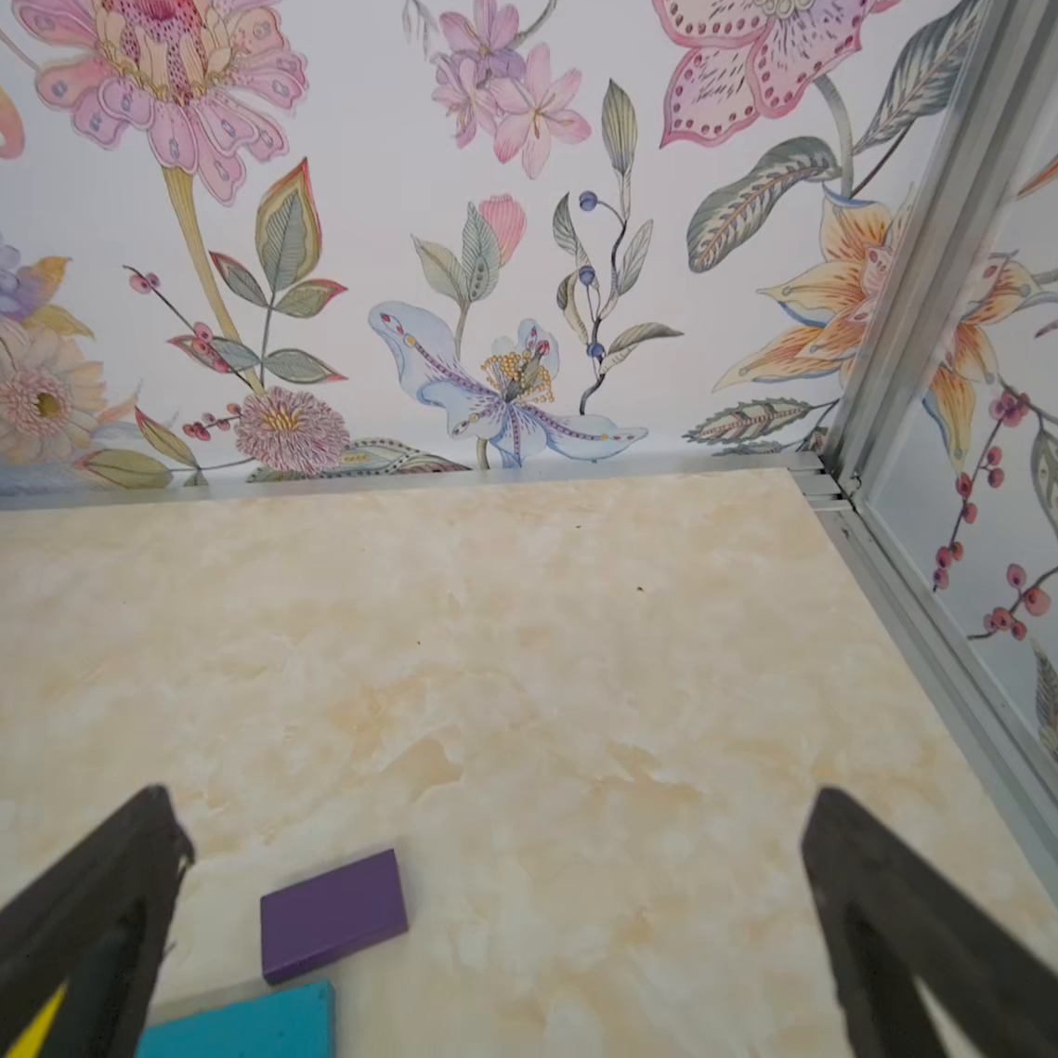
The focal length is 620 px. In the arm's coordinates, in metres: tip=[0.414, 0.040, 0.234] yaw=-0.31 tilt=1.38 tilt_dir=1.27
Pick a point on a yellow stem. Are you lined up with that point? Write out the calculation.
Yellow stem: pixel (176, 177)
Spot straight below the gripper: below the image
Offset right in the image ≈ -0.205 m
Offset up in the image ≈ 0.365 m
Image right, in the arm's axes = (cos(yaw), sin(yaw)) = (cos(-0.31), sin(-0.31)) = (0.952, -0.305)
Image up, in the arm's axes = (-sin(yaw), cos(yaw)) = (0.305, 0.952)
Move = offset right * image right + offset up * image up = -0.205 * (0.952, -0.305) + 0.365 * (0.305, 0.952) = (-0.084, 0.410) m
Goal = tip + move = (0.414, 0.040) + (-0.084, 0.410) = (0.330, 0.450) m
Distance to move = sqrt((-0.084)^2 + 0.410^2) = 0.419 m
Lined up (within 0.02 m)? 0.419 >= 0.02, so no
